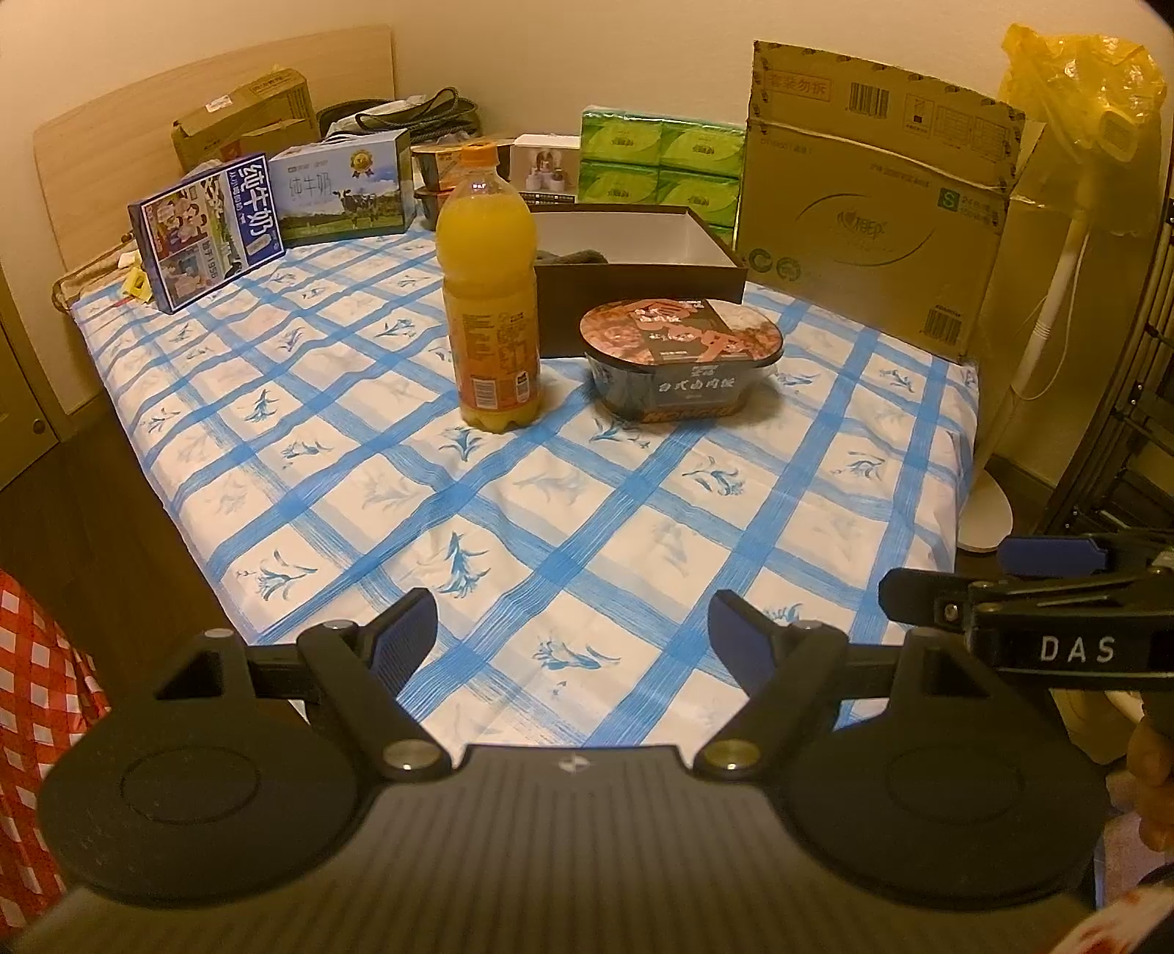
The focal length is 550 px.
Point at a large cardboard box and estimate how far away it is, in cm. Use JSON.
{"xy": [880, 191], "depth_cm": 59.9}
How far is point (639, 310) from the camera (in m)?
0.553
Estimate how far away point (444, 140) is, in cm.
137.8
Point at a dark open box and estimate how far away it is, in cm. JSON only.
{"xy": [645, 274], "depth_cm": 57.1}
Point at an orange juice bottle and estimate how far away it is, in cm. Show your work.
Pixel: (488, 293)
Opposite edges: (442, 289), (536, 286)
Size in the image = √((536 − 442)² + (289 − 286)²) = 94 px
Actual size ≈ 8.3 cm
Depth = focal length × actual size ÷ size in the image = 550 × 8.3 ÷ 94 = 48.6 cm
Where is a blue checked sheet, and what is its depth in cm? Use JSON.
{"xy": [514, 514], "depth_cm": 45.8}
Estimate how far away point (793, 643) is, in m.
0.095
